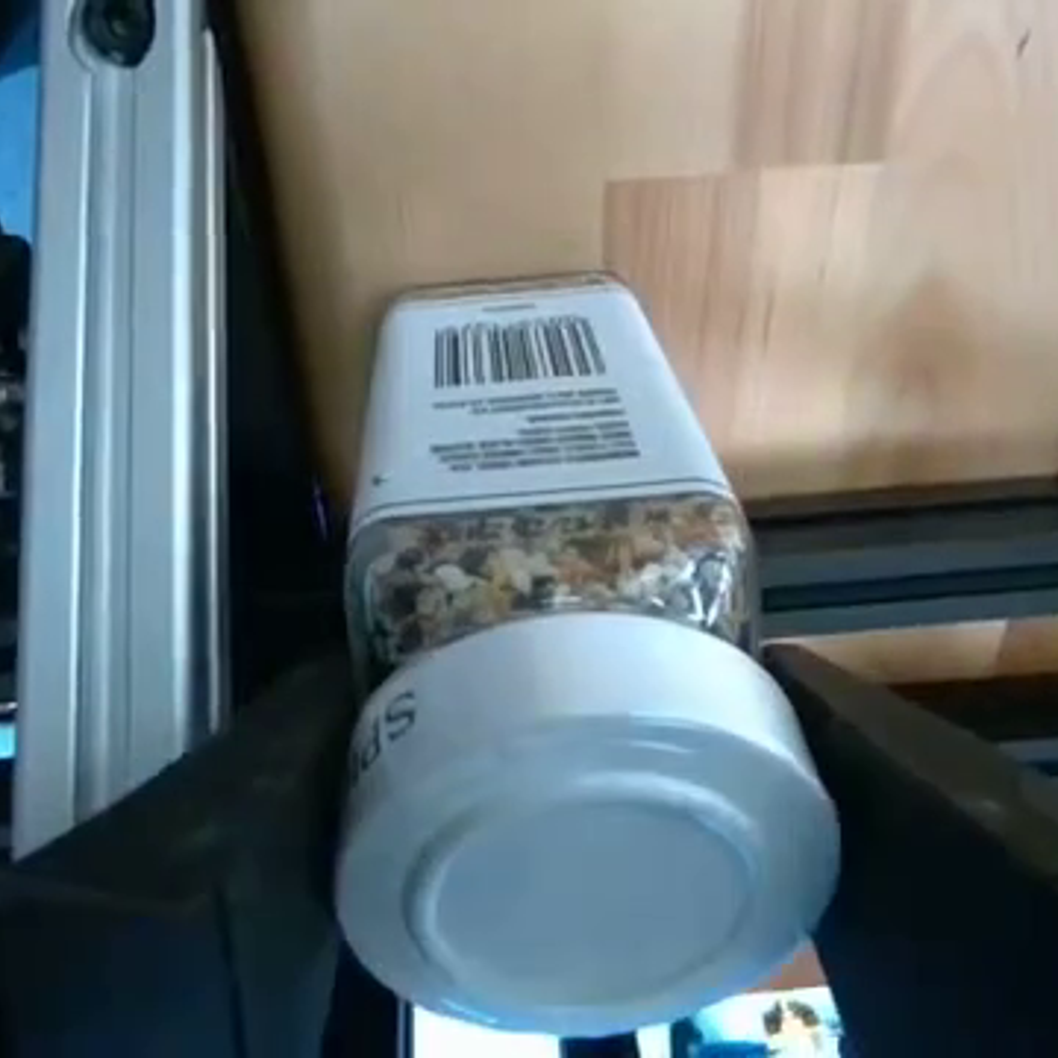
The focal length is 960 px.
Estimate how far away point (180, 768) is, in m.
0.075
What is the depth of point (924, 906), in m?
0.075
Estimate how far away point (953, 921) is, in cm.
7.1
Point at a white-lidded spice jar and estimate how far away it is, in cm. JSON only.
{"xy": [589, 856], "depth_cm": 7.9}
